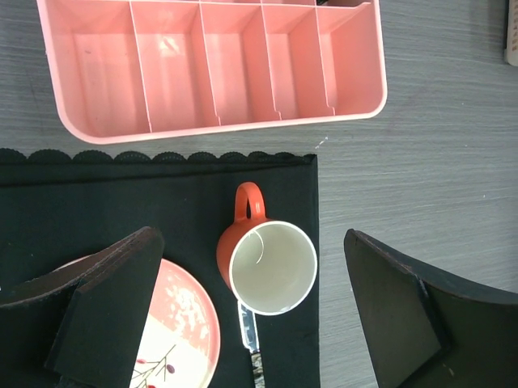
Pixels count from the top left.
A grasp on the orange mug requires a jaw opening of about 9.9 cm.
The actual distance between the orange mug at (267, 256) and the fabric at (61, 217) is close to 21.3 cm.
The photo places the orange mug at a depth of 35.7 cm.
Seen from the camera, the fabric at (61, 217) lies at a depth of 30.7 cm.
